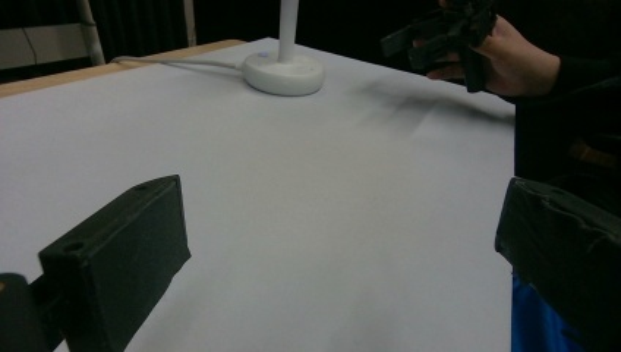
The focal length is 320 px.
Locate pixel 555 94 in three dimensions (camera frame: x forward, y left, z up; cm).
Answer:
(39.6, -30.8, 10.3)

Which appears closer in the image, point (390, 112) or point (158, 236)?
point (158, 236)

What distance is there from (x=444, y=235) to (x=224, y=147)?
0.21 meters

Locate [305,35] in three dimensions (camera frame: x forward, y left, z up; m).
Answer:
(0.759, 0.013, 0.336)

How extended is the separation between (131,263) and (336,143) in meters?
0.28

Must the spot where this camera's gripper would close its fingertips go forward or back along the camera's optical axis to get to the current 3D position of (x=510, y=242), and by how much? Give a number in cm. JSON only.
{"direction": "back", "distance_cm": 2.9}

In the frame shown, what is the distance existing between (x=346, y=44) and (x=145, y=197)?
0.73 metres

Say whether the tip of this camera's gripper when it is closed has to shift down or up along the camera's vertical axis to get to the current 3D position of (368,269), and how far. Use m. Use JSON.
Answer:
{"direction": "down", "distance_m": 0.052}

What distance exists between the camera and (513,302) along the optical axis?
194mm

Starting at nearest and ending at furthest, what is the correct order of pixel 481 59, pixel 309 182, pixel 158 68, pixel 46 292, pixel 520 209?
pixel 46 292 → pixel 520 209 → pixel 309 182 → pixel 481 59 → pixel 158 68

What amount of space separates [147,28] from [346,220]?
1264 millimetres

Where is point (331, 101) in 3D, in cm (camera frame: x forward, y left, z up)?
(43.0, -2.8, 10.0)

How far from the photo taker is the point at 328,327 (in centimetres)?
16.8

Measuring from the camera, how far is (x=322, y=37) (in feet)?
2.44

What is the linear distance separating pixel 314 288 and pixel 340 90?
34.8cm

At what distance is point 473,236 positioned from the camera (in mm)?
240

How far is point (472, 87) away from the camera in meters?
0.42

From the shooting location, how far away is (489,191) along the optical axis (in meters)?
0.29

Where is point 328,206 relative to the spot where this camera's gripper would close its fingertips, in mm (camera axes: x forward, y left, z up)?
(138, -5, -16)

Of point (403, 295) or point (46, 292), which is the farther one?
point (403, 295)

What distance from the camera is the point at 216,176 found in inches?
10.46

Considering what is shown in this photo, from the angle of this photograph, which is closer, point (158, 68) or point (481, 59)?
point (481, 59)

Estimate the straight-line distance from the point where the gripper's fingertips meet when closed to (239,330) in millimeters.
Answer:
97

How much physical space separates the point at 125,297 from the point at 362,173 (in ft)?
0.80

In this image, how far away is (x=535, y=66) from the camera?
380 mm

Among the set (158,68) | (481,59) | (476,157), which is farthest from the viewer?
(158,68)

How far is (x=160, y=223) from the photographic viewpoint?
80 mm
